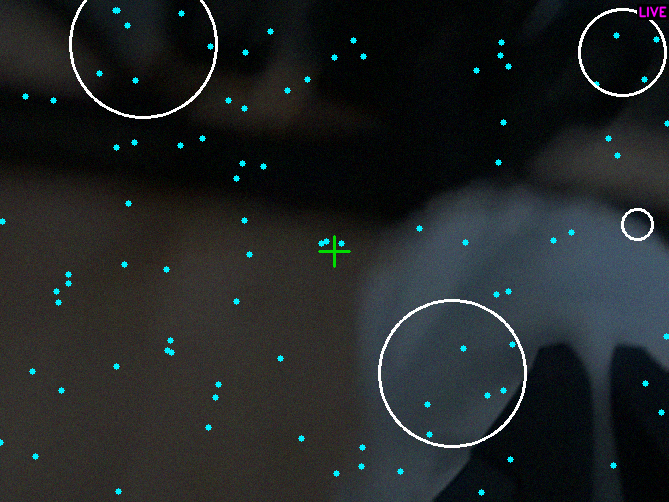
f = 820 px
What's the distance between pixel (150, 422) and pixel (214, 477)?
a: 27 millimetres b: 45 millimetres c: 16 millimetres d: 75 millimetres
b

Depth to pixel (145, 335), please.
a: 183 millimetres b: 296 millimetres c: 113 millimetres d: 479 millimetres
d

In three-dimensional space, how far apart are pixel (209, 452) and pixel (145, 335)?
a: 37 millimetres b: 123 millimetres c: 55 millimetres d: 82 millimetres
d

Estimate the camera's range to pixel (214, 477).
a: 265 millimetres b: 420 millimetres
b

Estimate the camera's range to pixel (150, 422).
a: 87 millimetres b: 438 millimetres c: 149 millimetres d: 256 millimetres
b

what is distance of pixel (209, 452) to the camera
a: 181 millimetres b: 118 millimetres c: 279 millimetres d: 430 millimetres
d

